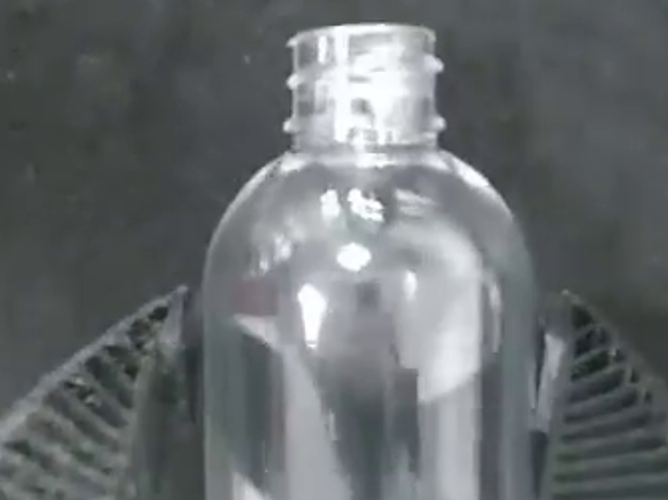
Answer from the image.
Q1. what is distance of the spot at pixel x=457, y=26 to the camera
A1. The camera is 0.128 m from the spot at pixel x=457, y=26.

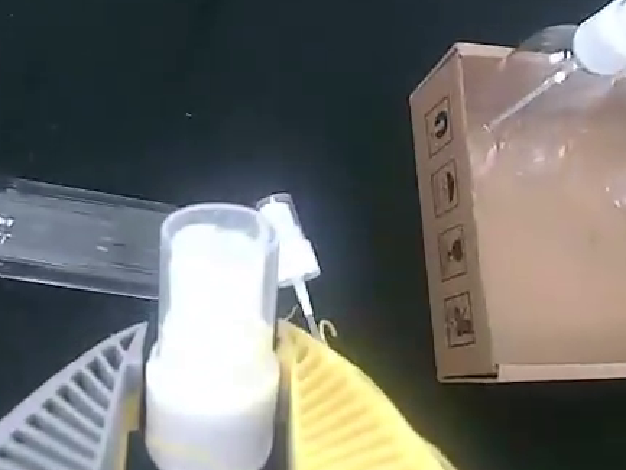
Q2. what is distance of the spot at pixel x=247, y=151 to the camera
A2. The camera is 0.327 m from the spot at pixel x=247, y=151.

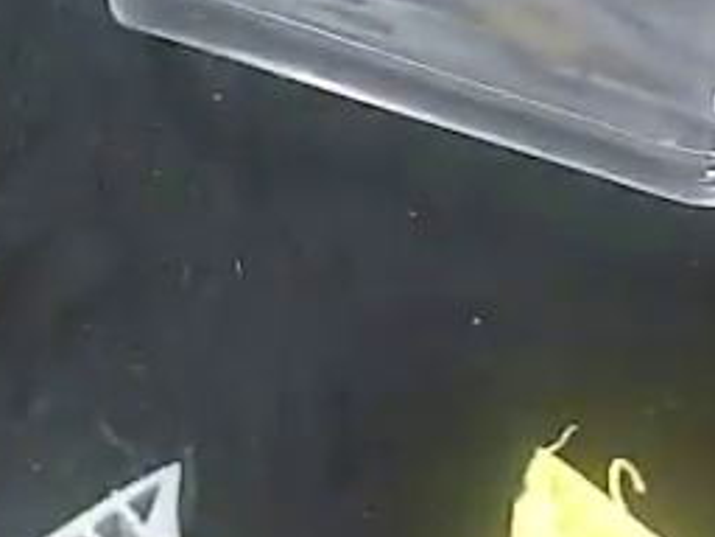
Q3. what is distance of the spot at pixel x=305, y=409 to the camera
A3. The camera is 0.177 m from the spot at pixel x=305, y=409.

